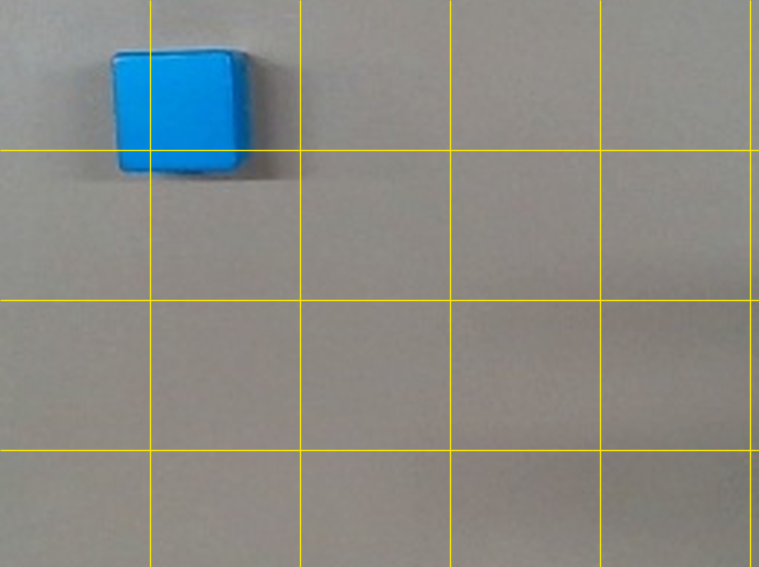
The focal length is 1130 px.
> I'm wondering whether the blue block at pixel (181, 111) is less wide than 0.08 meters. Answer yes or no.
Yes
